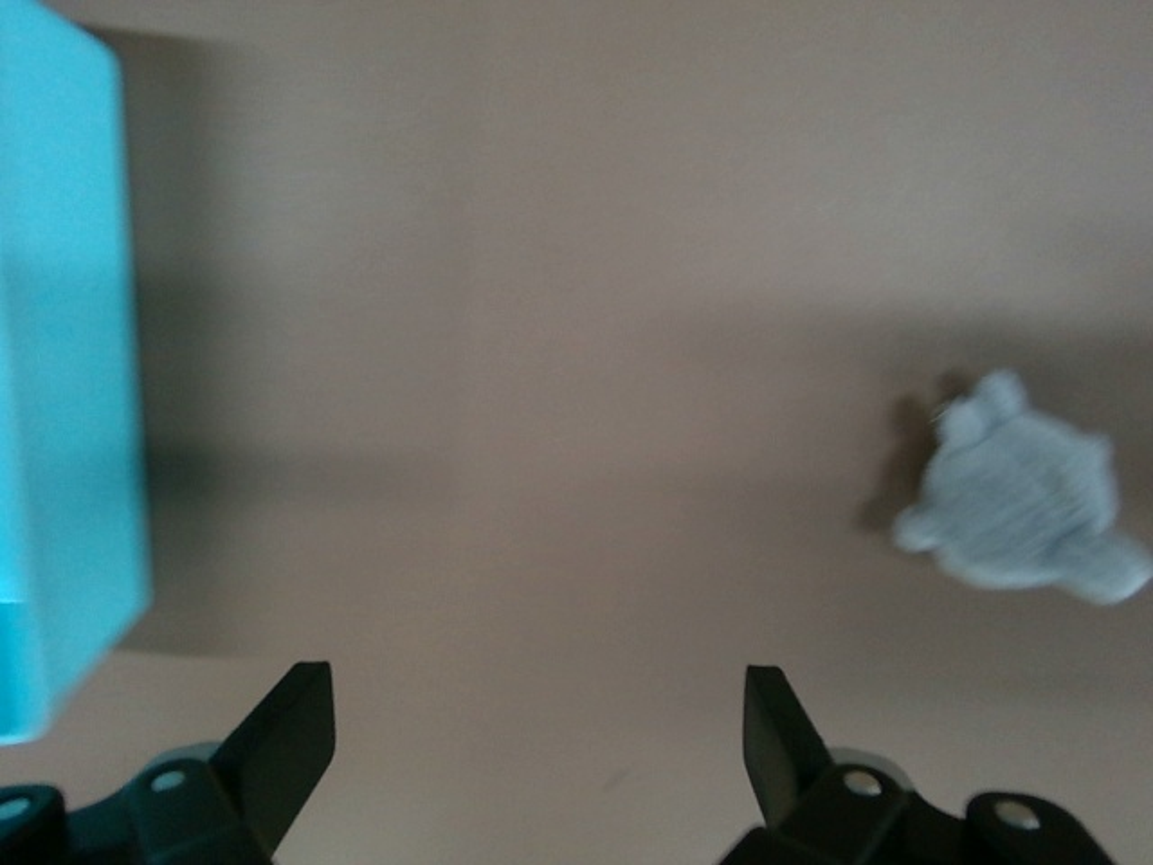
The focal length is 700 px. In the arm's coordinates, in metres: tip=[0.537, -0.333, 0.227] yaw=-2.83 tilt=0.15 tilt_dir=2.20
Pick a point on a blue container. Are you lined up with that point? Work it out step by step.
Blue container: pixel (74, 539)
Spot straight below the gripper: (543, 456)
Offset right in the image ≈ -0.217 m
Offset up in the image ≈ -0.017 m
Image right, in the arm's axes = (cos(yaw), sin(yaw)) = (cos(-2.83), sin(-2.83)) = (-0.952, -0.307)
Image up, in the arm's axes = (-sin(yaw), cos(yaw)) = (0.307, -0.952)
Move = offset right · image right + offset up · image up = -0.217 · (-0.952, -0.307) + (-0.017) · (0.307, -0.952) = (0.201, 0.083) m
New position = tip + move = (0.537, -0.333) + (0.201, 0.083) = (0.738, -0.250) m
Length of the move = √(0.201² + 0.083²) = 0.217 m
Lined up (within 0.02 m)? 0.217 ≥ 0.02, so no
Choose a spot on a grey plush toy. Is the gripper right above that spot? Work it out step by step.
Grey plush toy: pixel (1018, 505)
Spot straight below the gripper: (543, 456)
Offset right in the image ≈ 0.234 m
Offset up in the image ≈ -0.016 m
Image right, in the arm's axes = (cos(yaw), sin(yaw)) = (cos(-2.83), sin(-2.83)) = (-0.952, -0.307)
Image up, in the arm's axes = (-sin(yaw), cos(yaw)) = (0.307, -0.952)
Move = offset right · image right + offset up · image up = 0.234 · (-0.952, -0.307) + (-0.016) · (0.307, -0.952) = (-0.228, -0.057) m
New position = tip + move = (0.537, -0.333) + (-0.228, -0.057) = (0.309, -0.390) m
Length of the move = √((-0.228)² + (-0.057)²) = 0.235 m
Lined up (within 0.02 m)? 0.235 ≥ 0.02, so no
